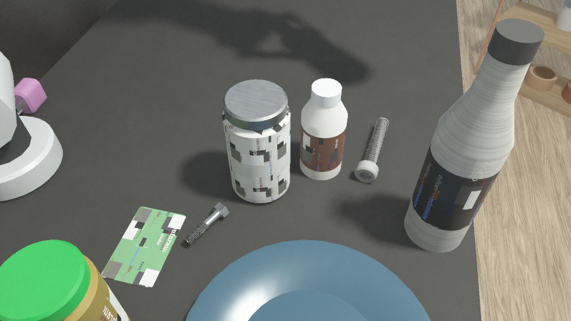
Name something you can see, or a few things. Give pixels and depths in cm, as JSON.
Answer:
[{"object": "card", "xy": [144, 247], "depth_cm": 44.1}, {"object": "jar", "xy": [257, 139], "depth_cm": 40.0}, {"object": "bottle", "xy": [323, 130], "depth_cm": 44.2}, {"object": "bolt", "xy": [207, 223], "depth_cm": 44.7}]

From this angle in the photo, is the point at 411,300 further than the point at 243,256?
No

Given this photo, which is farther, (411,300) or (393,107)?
(393,107)

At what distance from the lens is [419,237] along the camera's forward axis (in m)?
0.432

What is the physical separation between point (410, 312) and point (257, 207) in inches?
7.39

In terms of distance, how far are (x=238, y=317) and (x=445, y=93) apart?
0.413 meters

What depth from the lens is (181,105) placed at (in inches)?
23.23

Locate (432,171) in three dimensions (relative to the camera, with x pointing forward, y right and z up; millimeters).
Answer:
(374, 126, -9)

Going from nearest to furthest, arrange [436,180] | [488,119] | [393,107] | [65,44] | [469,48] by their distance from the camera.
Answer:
[488,119] → [436,180] → [393,107] → [65,44] → [469,48]

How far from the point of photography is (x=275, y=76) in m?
0.632

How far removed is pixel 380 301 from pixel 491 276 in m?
0.858

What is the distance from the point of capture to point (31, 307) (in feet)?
0.837

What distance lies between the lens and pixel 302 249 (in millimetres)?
423

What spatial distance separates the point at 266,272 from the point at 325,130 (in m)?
0.151

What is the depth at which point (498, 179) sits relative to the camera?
1323 mm

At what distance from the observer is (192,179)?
1.645 ft

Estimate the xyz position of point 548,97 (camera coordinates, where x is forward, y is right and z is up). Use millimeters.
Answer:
(1557, 939, 224)

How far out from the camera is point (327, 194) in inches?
19.14
